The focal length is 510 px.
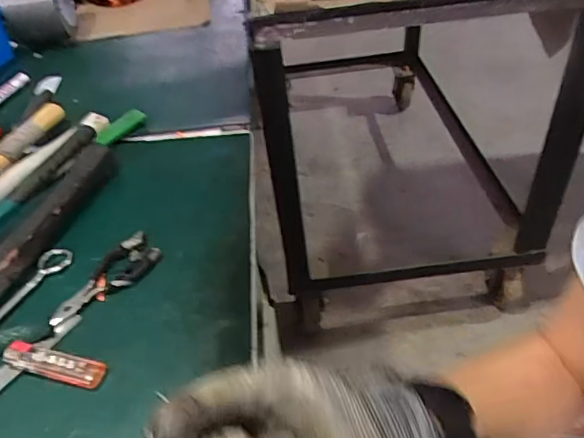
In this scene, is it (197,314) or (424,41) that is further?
(424,41)

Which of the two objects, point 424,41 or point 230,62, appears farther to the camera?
point 424,41

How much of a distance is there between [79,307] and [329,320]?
86.5 cm

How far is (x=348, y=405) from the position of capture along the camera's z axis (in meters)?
0.26

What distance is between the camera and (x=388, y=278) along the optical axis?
1155 mm

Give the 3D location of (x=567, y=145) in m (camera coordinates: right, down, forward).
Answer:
(0.498, -0.133, 0.914)

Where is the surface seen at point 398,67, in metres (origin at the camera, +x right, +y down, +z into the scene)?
(0.406, -0.577, 1.927)

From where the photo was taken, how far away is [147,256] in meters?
0.51

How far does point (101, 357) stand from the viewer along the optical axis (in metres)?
0.44

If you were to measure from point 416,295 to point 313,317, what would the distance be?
0.917 ft

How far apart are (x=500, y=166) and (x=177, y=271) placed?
1.45 meters

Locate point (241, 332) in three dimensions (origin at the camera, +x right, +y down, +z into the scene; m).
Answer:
(-0.045, 0.101, 0.451)

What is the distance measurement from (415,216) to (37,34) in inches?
44.05

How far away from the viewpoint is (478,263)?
115.2 cm

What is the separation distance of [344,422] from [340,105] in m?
1.94

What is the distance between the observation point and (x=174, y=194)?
590 mm

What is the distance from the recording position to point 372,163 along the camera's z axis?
5.932ft

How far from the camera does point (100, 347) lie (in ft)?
1.45

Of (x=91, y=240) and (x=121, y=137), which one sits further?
(x=121, y=137)

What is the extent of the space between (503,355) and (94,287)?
36.6 cm

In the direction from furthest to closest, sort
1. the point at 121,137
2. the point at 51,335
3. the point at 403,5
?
the point at 403,5 > the point at 121,137 > the point at 51,335

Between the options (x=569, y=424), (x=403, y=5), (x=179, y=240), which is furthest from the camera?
(x=403, y=5)

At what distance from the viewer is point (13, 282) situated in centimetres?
49.6
